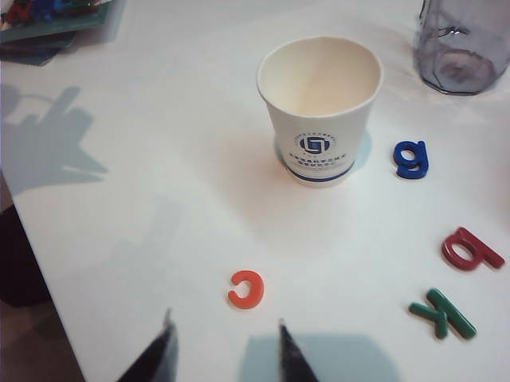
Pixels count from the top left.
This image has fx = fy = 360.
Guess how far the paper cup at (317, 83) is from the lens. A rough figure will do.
Close to 26 cm.
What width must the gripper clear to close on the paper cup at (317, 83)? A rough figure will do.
It measures about 7 cm.
